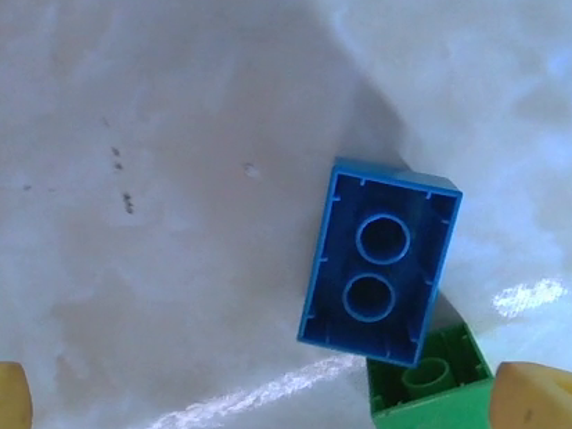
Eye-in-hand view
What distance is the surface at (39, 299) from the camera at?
Approximately 17.7 cm
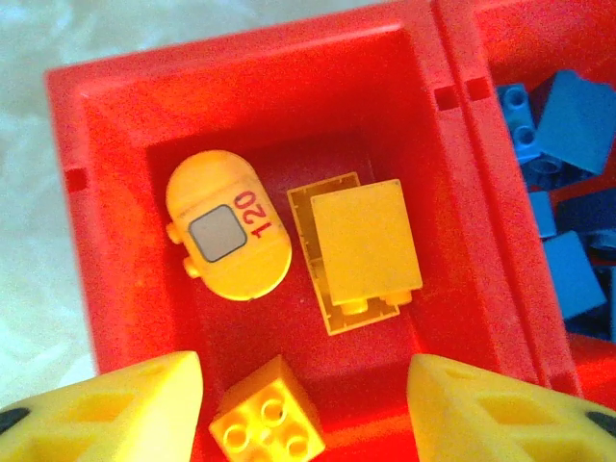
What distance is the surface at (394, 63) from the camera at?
Approximately 12.6 cm
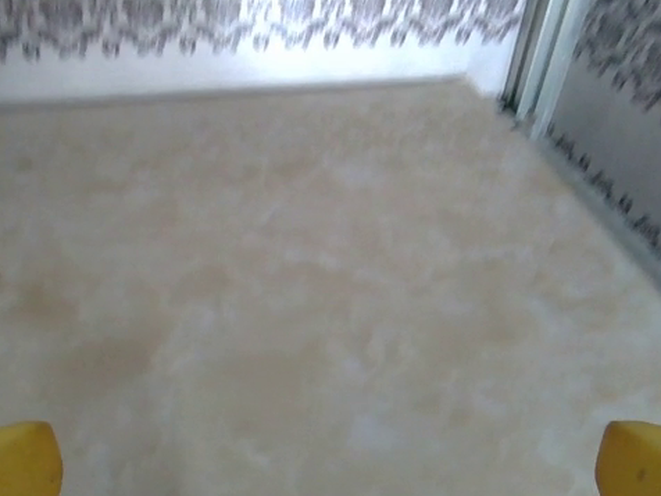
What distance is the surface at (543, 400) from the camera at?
Approximately 25.4 cm
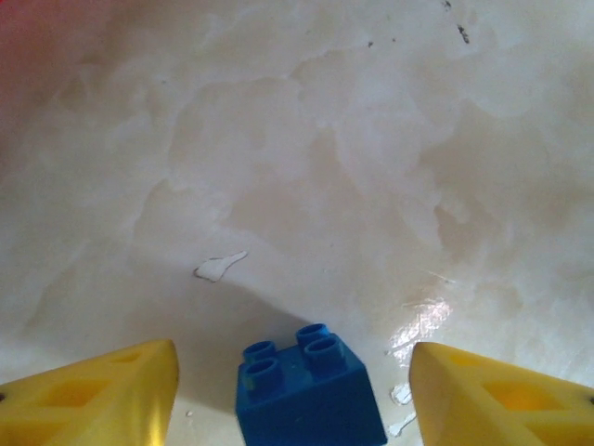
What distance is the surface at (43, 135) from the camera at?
Approximately 10.7 cm
